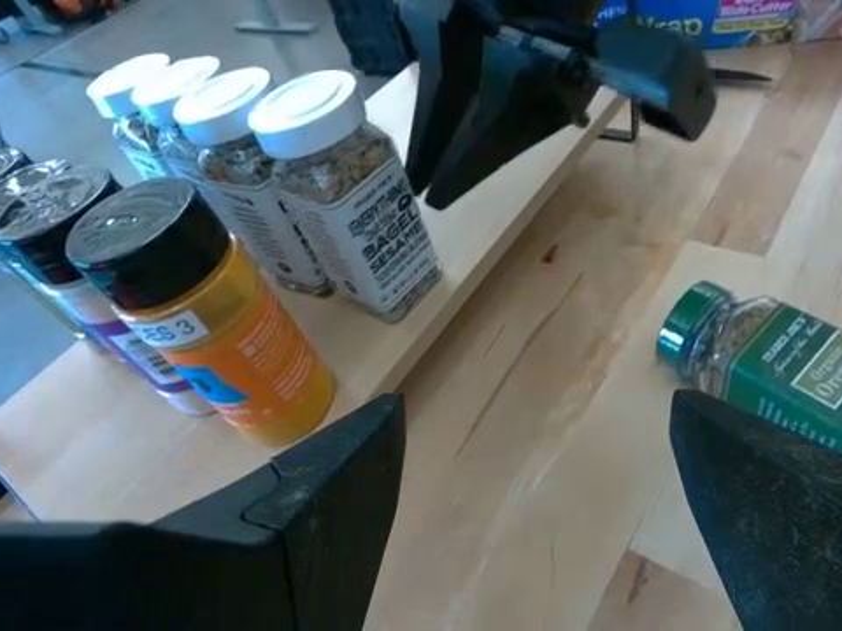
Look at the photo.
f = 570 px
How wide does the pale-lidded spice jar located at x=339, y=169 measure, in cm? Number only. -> 5.1
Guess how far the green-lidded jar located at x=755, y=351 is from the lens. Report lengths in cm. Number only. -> 22.4
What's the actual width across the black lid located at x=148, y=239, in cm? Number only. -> 4.1
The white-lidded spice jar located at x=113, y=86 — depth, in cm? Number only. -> 28.0
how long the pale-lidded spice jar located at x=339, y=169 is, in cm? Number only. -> 11.2
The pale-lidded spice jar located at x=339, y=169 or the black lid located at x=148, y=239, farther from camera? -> pale-lidded spice jar
